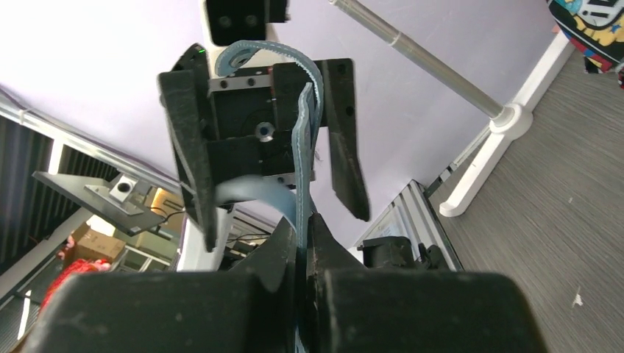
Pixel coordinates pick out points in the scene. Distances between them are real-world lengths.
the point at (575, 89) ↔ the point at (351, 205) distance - 45.6 centimeters
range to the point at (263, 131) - 24.1 centimeters
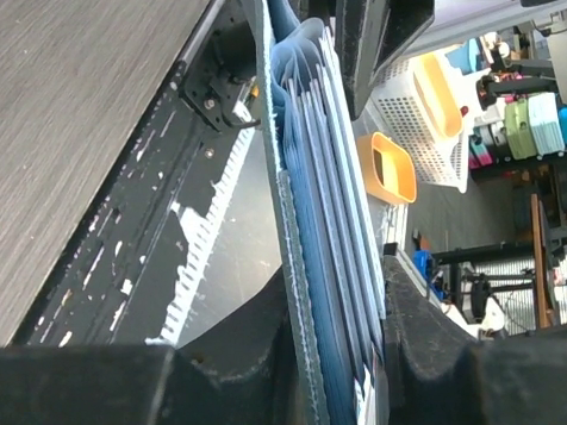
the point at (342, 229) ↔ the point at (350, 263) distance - 0.6 centimeters
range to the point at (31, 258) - 39.8 centimeters
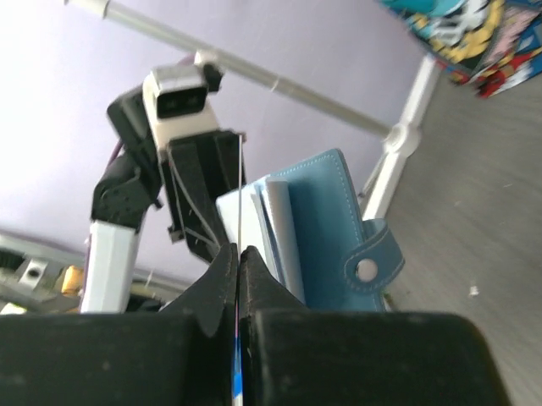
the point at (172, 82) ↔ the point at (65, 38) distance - 47.9 centimeters
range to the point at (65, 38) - 61.0 centimeters
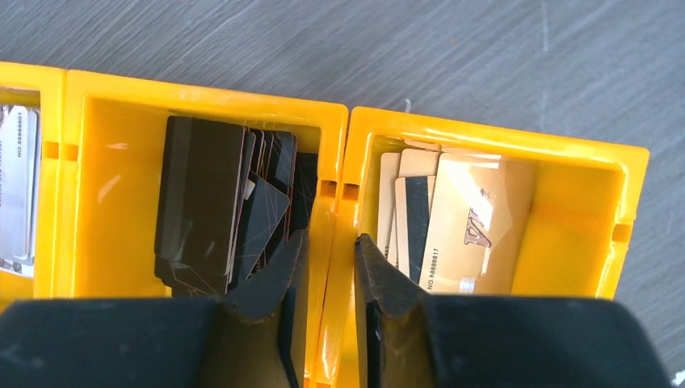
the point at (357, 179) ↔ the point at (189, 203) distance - 8.7 centimeters
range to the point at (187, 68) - 21.7 centimeters
